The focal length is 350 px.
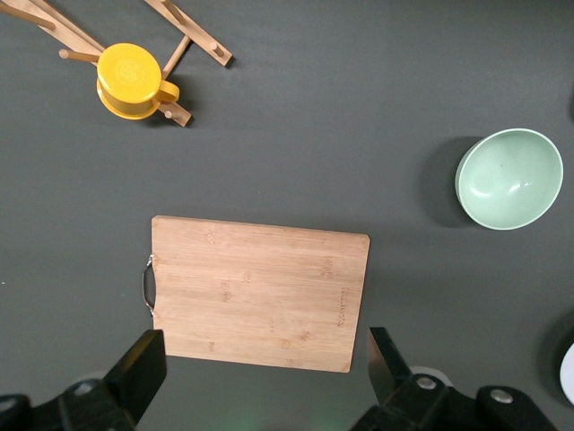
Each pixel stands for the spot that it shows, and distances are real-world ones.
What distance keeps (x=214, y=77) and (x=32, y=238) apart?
38.8 cm

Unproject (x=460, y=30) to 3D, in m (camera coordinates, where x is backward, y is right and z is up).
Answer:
(-0.463, 0.229, 0.253)

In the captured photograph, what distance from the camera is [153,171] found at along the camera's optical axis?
0.520m

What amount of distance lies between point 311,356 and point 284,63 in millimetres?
455

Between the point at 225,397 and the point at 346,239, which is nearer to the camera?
the point at 346,239

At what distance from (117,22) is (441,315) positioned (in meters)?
0.650

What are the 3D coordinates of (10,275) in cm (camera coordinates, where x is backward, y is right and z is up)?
(-56.8, -46.1, -9.2)

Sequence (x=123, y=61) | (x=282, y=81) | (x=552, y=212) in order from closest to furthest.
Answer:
(x=123, y=61)
(x=282, y=81)
(x=552, y=212)

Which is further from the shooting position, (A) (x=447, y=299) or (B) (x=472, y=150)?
(A) (x=447, y=299)

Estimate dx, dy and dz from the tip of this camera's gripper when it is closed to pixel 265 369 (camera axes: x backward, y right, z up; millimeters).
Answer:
(-429, -30, -195)

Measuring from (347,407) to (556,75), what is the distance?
0.604 meters

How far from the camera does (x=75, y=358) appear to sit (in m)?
0.602

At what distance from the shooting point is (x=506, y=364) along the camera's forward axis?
0.579 metres

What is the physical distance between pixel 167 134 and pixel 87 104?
0.122 m

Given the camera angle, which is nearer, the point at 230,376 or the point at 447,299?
the point at 447,299

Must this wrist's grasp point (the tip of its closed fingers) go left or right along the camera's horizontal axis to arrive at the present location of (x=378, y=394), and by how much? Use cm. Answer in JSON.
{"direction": "right", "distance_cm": 4.4}

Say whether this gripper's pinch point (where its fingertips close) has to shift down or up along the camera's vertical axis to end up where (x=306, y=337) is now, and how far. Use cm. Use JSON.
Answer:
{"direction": "down", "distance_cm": 12.9}

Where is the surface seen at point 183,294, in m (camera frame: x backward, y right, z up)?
(-0.556, -0.170, -0.121)

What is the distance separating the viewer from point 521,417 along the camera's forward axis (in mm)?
88

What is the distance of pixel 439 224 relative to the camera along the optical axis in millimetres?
526

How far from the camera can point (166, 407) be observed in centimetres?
62.0

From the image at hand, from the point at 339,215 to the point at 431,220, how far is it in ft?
0.460

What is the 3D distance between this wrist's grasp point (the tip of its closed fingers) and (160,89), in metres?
0.358

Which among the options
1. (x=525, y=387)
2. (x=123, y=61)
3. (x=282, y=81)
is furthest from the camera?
(x=525, y=387)

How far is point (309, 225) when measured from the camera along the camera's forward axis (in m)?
0.532

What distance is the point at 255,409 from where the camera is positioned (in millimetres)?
614

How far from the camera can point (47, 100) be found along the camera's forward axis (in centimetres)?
50.0
